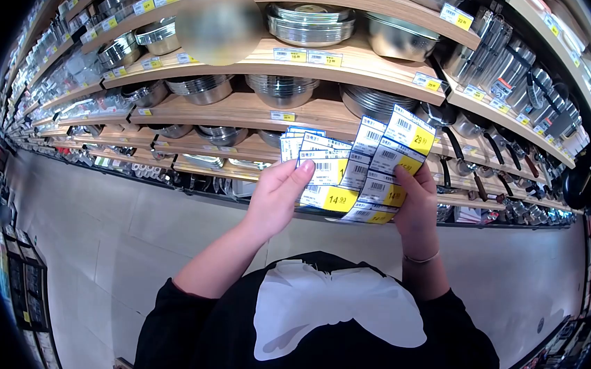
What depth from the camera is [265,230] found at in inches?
8.66

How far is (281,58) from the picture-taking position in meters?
0.456

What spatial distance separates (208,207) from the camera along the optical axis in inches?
50.38

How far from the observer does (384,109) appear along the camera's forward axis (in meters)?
0.584

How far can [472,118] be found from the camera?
0.650m

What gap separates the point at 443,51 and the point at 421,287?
2.155 feet

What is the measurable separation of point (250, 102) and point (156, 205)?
116.9 centimetres

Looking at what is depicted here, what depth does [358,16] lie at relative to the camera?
0.431m

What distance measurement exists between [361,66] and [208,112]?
22.65 inches

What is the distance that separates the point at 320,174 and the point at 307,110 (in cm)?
53.2

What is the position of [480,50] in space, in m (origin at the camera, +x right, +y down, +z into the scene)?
(0.481, -0.359, 0.314)

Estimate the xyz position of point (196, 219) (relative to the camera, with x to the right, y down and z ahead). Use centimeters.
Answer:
(-63.3, 22.1, 125.3)

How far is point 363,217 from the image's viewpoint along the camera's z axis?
0.264 m

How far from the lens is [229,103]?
2.426 feet

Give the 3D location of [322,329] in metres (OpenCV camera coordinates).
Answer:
(0.023, 0.139, 0.169)

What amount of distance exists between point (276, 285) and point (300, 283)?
28 millimetres

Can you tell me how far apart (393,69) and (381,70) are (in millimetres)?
38

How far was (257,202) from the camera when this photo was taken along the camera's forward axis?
217 millimetres
